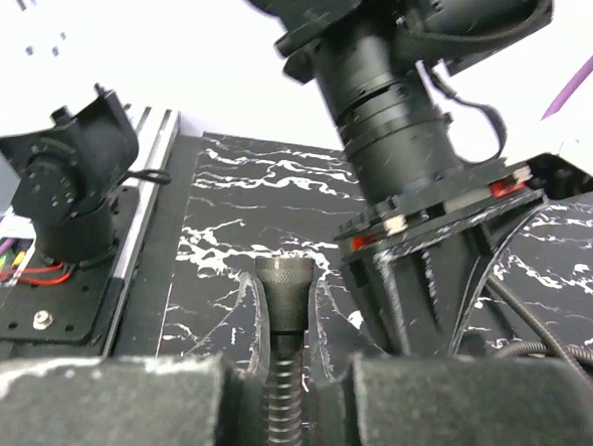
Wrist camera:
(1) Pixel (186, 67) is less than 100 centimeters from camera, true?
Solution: Yes
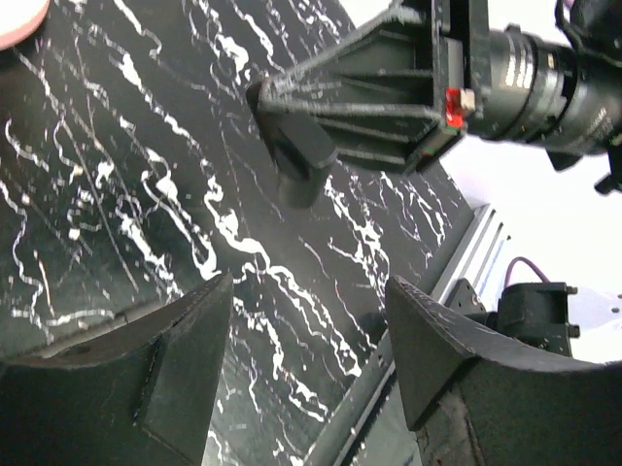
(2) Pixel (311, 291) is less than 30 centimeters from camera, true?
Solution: No
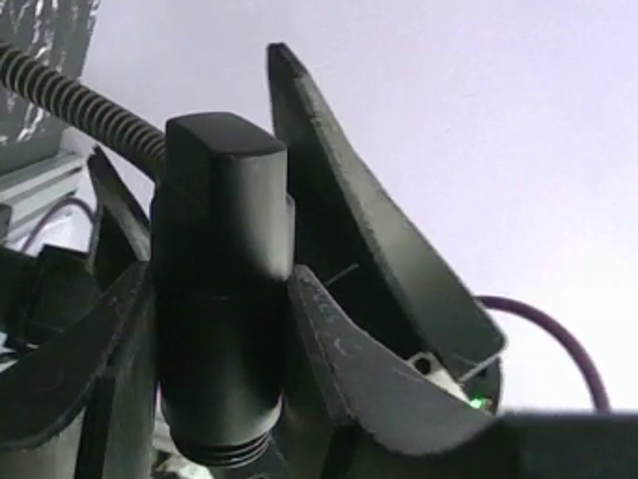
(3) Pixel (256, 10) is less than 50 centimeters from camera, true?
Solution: No
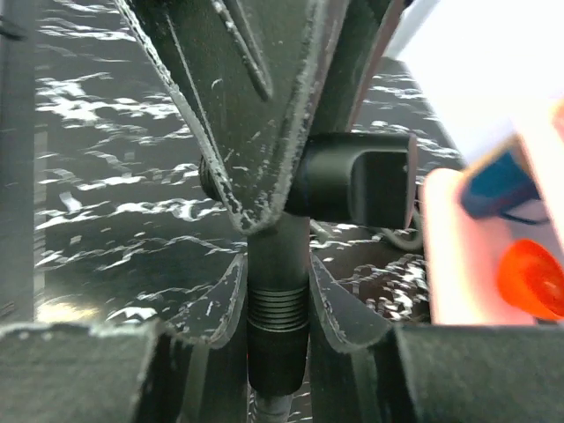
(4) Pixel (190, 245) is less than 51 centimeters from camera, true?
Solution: Yes
